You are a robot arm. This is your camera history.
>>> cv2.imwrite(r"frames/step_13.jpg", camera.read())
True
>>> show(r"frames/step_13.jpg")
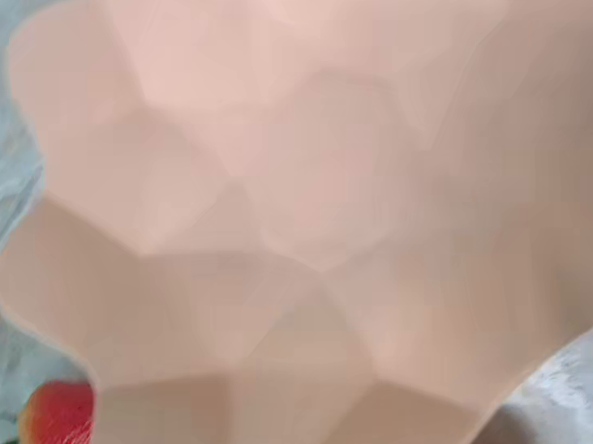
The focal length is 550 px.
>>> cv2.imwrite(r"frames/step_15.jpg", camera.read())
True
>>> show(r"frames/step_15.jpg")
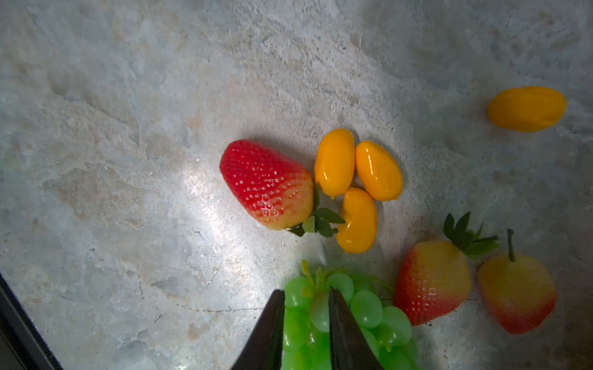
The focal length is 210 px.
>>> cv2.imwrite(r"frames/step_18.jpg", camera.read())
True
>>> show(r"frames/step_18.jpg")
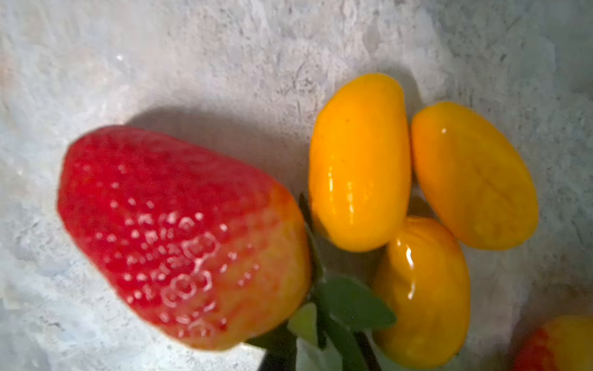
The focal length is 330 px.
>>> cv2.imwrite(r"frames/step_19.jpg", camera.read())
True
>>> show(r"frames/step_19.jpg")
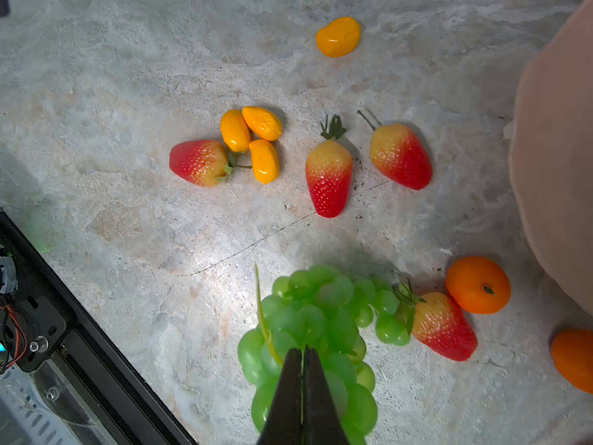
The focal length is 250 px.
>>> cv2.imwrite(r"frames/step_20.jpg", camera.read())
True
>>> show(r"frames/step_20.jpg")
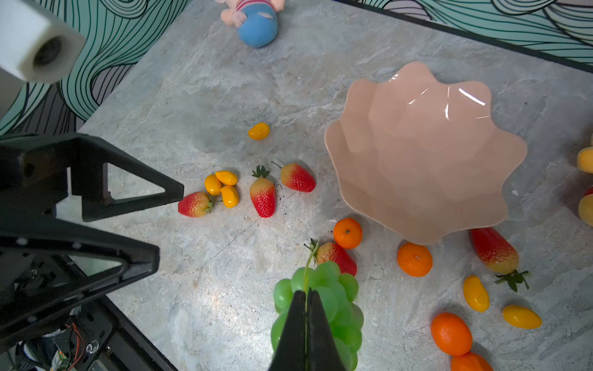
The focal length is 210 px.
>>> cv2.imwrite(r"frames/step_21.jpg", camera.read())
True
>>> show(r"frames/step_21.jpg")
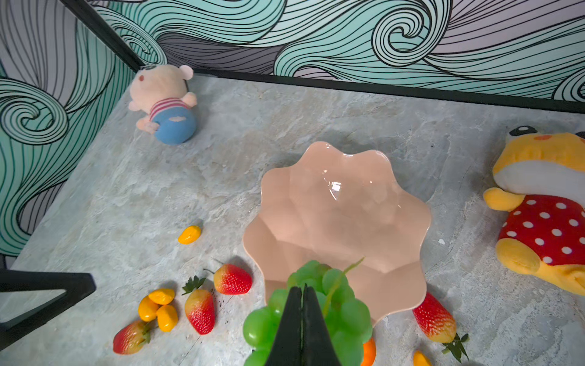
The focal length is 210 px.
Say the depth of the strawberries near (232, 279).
About 31.8 cm.
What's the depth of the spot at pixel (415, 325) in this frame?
About 28.1 cm.
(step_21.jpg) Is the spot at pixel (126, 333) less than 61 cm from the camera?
Yes.
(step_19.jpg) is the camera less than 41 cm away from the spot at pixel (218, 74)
Yes.
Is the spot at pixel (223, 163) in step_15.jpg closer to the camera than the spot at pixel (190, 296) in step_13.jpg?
Yes.
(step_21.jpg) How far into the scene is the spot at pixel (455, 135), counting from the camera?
About 36.5 cm.
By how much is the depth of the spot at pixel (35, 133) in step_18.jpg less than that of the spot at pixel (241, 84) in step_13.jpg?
17.0 cm.
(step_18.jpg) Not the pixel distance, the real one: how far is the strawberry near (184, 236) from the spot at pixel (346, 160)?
About 3.5 cm.
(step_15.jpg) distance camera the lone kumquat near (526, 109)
About 12.1 cm.
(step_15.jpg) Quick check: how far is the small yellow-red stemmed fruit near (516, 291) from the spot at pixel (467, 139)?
About 9.4 cm.
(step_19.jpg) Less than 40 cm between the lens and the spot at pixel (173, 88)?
Yes.
